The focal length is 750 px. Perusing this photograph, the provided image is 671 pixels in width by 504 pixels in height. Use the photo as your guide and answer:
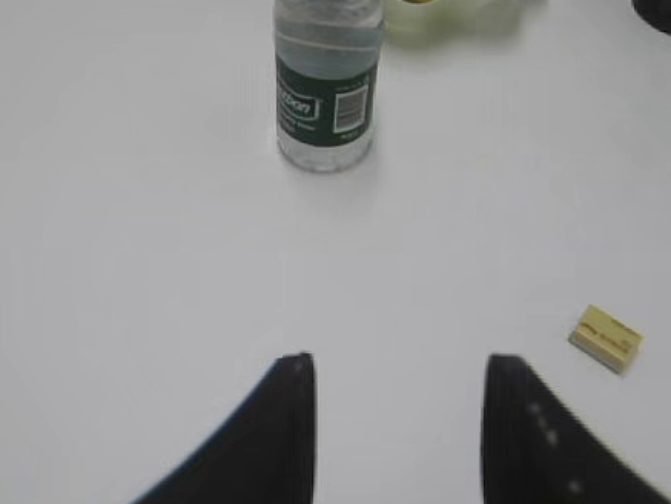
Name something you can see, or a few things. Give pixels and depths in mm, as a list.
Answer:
- bottle (327, 37): 378 mm

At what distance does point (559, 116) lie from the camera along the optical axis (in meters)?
0.503

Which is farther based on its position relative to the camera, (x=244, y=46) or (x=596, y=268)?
(x=244, y=46)

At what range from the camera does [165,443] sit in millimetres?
358

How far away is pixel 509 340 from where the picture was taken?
0.397 metres

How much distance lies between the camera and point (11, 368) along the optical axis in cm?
37.7

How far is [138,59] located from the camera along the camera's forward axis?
1.692ft

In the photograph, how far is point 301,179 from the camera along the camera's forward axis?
45.7 centimetres

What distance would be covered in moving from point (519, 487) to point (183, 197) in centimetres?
37.2

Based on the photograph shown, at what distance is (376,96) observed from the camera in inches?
19.90

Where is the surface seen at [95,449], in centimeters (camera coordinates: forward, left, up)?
(35.5, 10.7, -8.8)

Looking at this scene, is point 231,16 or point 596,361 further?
point 231,16

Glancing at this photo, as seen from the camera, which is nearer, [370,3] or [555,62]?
[370,3]

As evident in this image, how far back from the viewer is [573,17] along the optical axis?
57.1 cm

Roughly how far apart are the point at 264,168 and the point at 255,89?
7.1 centimetres

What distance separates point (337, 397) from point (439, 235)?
11.8 centimetres

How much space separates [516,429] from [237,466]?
0.034 m

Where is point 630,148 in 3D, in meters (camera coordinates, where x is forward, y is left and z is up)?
(0.487, -0.195, 0.068)
